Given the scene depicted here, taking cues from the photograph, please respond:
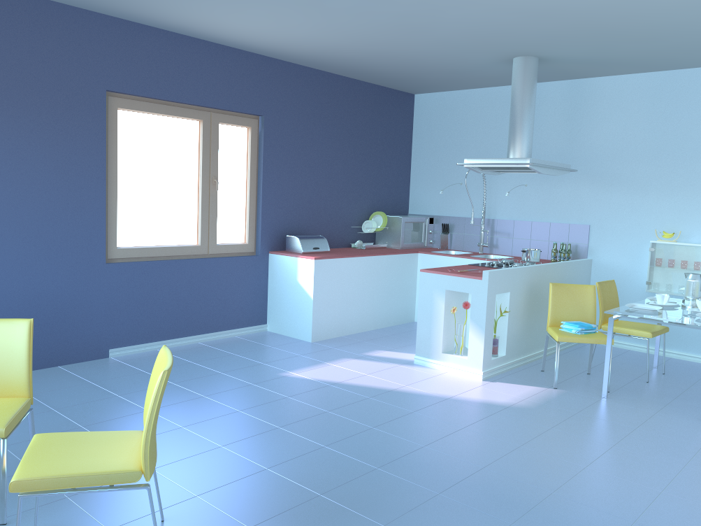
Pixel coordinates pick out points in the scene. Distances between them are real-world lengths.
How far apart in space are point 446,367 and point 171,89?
3.04 m

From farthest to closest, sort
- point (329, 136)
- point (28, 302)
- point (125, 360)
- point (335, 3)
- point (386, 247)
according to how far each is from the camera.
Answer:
point (386, 247)
point (329, 136)
point (125, 360)
point (28, 302)
point (335, 3)

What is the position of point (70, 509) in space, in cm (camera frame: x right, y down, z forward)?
(-112, 98, 248)

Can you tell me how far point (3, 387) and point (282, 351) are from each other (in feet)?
8.60

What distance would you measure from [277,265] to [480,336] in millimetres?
2079

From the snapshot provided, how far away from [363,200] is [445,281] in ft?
7.35

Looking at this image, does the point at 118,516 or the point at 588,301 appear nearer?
the point at 118,516

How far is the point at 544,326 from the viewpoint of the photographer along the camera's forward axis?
525 cm

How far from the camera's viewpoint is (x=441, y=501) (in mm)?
2676

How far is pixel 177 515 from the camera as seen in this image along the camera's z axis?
247cm

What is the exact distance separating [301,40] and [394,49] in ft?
2.50

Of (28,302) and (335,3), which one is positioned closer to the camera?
(335,3)

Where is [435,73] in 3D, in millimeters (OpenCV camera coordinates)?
(821, -1820, 5959)

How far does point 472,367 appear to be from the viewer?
4.57 meters

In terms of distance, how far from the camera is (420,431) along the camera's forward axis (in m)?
3.47

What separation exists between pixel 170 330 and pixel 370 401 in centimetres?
198

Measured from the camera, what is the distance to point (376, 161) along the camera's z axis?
6788mm

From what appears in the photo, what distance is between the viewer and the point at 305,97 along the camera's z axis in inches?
233

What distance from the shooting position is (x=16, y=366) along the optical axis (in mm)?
2662

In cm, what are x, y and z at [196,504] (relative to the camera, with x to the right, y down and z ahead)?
(-64, 99, 256)

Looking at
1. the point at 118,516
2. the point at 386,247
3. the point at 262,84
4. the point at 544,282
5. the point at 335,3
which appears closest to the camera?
the point at 118,516

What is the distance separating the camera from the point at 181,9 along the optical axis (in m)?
4.20

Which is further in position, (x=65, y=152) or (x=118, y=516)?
(x=65, y=152)
